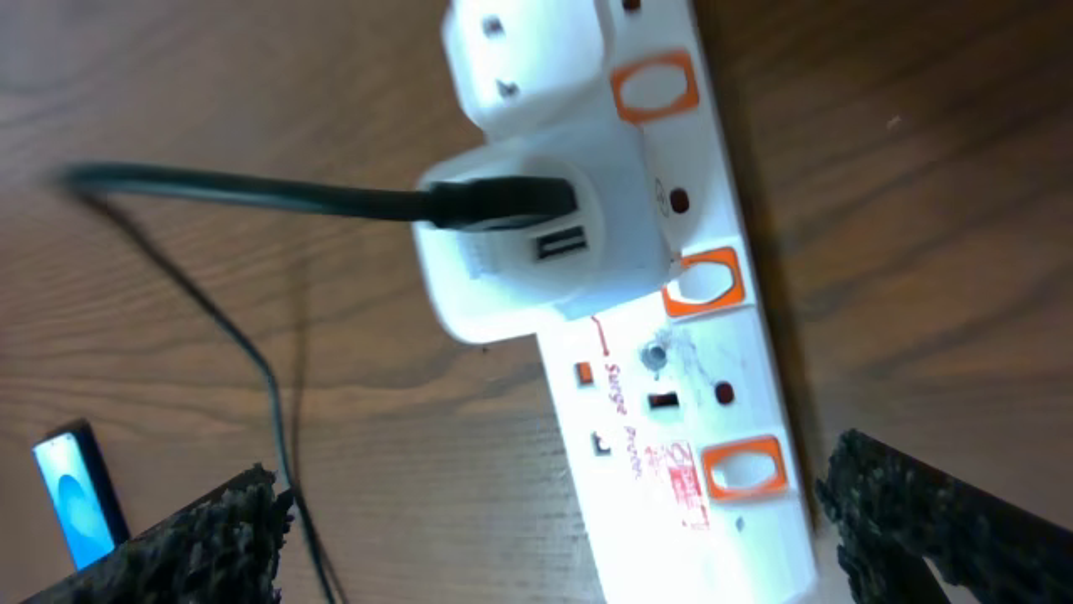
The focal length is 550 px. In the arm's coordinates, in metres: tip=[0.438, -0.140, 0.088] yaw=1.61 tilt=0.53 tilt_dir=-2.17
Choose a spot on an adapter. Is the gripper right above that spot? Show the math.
Adapter: at (530, 277)
Going straight down, the gripper lands at: (637, 391)
Offset right in the picture ≈ -0.018 m
Offset up in the picture ≈ 0.036 m
Picture right, in the arm's axes = (cos(yaw), sin(yaw)) = (cos(1.61), sin(1.61)) = (-0.039, 0.999)
Picture up, in the arm's axes = (-sin(yaw), cos(yaw)) = (-0.999, -0.039)
Move = offset right · picture right + offset up · picture up = -0.018 · (-0.039, 0.999) + 0.036 · (-0.999, -0.039) = (-0.035, -0.019) m
Goal = tip + move = (0.438, -0.140) + (-0.035, -0.019) = (0.403, -0.159) m
Distance to move = √((-0.035)² + (-0.019)²) = 0.040 m
Lined up (within 0.02 m)? 0.040 ≥ 0.02, so no
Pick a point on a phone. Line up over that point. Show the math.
Phone: at (69, 453)
Going straight down, the gripper lands at: (637, 391)
Offset right in the picture ≈ -0.397 m
Offset up in the picture ≈ -0.104 m
Picture right, in the arm's axes = (cos(yaw), sin(yaw)) = (cos(1.61), sin(1.61)) = (-0.039, 0.999)
Picture up, in the arm's axes = (-sin(yaw), cos(yaw)) = (-0.999, -0.039)
Move = offset right · picture right + offset up · picture up = -0.397 · (-0.039, 0.999) + (-0.104) · (-0.999, -0.039) = (0.119, -0.393) m
Goal = tip + move = (0.438, -0.140) + (0.119, -0.393) = (0.557, -0.533) m
Distance to move = √(0.119² + (-0.393)²) = 0.411 m
Lined up already (within 0.02 m)? 0.411 ≥ 0.02, so no
